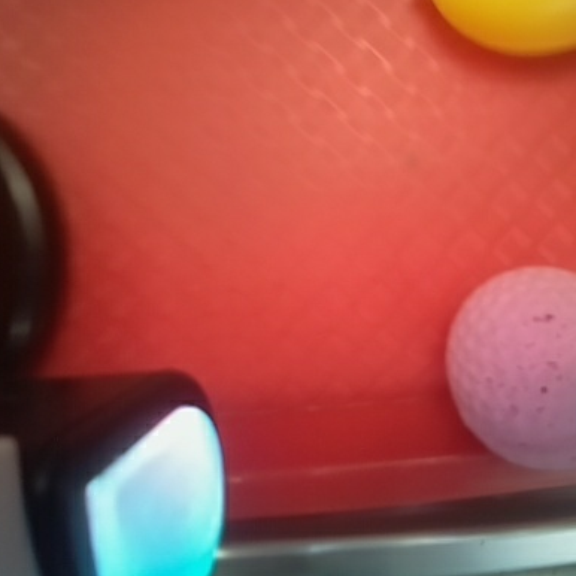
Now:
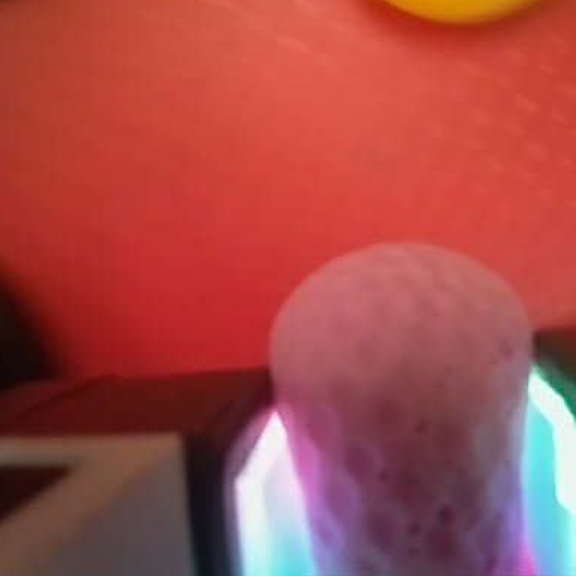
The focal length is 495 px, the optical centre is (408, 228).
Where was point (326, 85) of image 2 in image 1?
[385, 87]
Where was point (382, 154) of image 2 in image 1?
[419, 157]
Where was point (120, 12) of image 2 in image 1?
out of view
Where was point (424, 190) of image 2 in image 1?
[450, 198]
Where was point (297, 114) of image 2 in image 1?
[354, 104]
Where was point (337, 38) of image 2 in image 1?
[404, 51]
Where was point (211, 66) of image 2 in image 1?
[294, 49]
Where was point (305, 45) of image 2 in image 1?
[376, 50]
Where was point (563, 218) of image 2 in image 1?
out of view
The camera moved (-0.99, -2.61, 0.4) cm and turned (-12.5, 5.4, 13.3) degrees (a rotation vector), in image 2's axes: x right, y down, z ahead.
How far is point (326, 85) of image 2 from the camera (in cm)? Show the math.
Match in image 1: (385, 87)
Lens distortion: small
Corrected for the turn = (385, 87) rotated by (12.5, -5.4, -13.3) degrees = (285, -25)
Parallax in y = -25 − 85 = -110 px
Pixels from centre = -25 − 228 = -253 px
Depth = (focal length × move down − pixels from centre × move ahead) / parallax = (495 × (-2.61) − (-253) × 0.4) / (-110) = (-1291.95 − (-101.2)) / (-110) = -1190.75 / (-110) = 10.8 cm
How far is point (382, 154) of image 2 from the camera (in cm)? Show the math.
Match in image 1: (419, 157)
Lens distortion: small
Corrected for the turn = (419, 157) rotated by (12.5, -5.4, -13.3) degrees = (341, 47)
Parallax in y = 47 − 154 = -107 px
Pixels from centre = 47 − 228 = -181 px
Depth = (focal length × move down − pixels from centre × move ahead) / parallax = (495 × (-2.61) − (-181) × 0.4) / (-107) = (-1291.95 − (-72.4)) / (-107) = -1219.55 / (-107) = 11.4 cm
